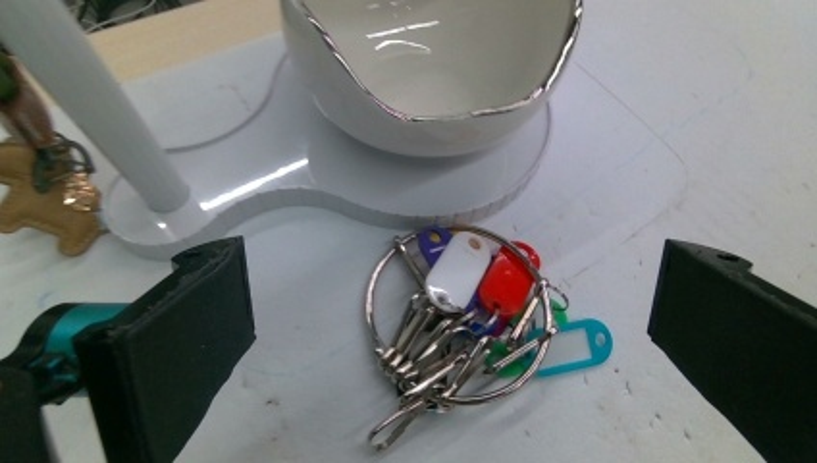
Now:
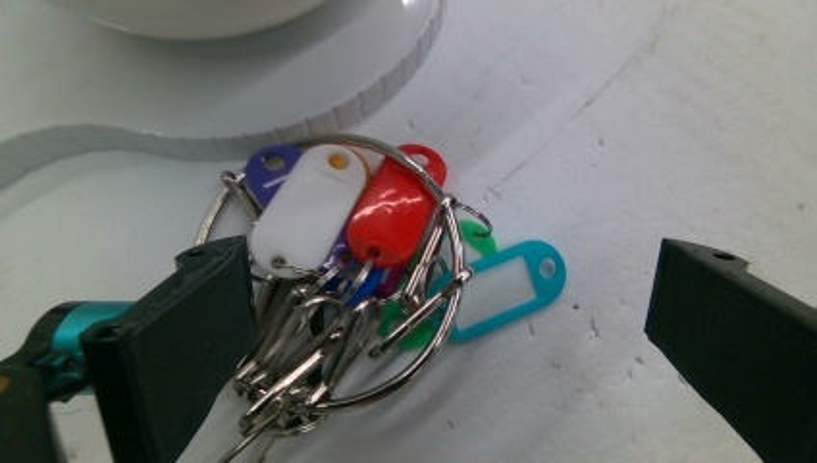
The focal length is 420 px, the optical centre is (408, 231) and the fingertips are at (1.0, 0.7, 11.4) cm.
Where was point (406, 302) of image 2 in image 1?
[511, 342]
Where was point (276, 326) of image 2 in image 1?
[429, 340]
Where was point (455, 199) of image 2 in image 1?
[548, 282]
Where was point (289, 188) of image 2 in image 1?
[447, 255]
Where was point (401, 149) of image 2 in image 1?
[513, 243]
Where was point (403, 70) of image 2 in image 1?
[516, 192]
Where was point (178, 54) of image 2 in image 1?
[378, 157]
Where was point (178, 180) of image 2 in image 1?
[360, 235]
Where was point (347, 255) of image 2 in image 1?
[479, 305]
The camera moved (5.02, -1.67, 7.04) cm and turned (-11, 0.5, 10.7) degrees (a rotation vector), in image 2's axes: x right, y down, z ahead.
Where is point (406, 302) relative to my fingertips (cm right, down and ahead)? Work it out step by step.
In image 1: (511, 342)
Lens distortion: small
With the camera's turn undone = (511, 342) rotated by (11, -0.5, -10.7) degrees = (515, 239)
Parallax in x = 515 - 406 = 109 px
Pixels from centre = 515 - 408 = 107 px
Depth = (focal length * move right - pixels from centre * move ahead) / parallax = (420 * 5.02 - 107 * 7.04) / 109 = (2108.4 - 753.28) / 109 = 1355.12 / 109 = 12.4 cm
Right of the camera = (x - centre x) * depth / focal length = (406 - 408) * 12.4 / 420 = -0.1 cm
Down from the camera = (y - centre y) * depth / focal length = (302 - 231) * 12.4 / 420 = 2.1 cm
From the fingertips = (right, down, depth) - fingertips = (-0.1, 2.1, 12.4) - (1.0, 0.7, 11.4) = (-1.1, 1.4, 1.0) cm
Is that point where the fingertips would close? maybe
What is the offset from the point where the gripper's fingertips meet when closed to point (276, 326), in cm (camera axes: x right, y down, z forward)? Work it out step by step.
In image 1: (429, 340)
Lens distortion: small
With the camera's turn undone = (429, 340) rotated by (11, -0.5, -10.7) degrees = (437, 252)
Parallax in x = 437 - 276 = 161 px
Pixels from centre = 437 - 408 = 29 px
Depth = (focal length * move right - pixels from centre * move ahead) / parallax = (420 * 5.02 - 29 * 7.04) / 161 = (2108.4 - 204.16) / 161 = 1904.24 / 161 = 11.8 cm
Right of the camera = (x - centre x) * depth / focal length = (276 - 408) * 11.8 / 420 = -3.7 cm
Down from the camera = (y - centre y) * depth / focal length = (326 - 231) * 11.8 / 420 = 2.7 cm
From the fingertips = (right, down, depth) - fingertips = (-3.7, 2.7, 11.8) - (1.0, 0.7, 11.4) = (-4.7, 2.0, 0.4) cm
Is that point where the fingertips would close? no
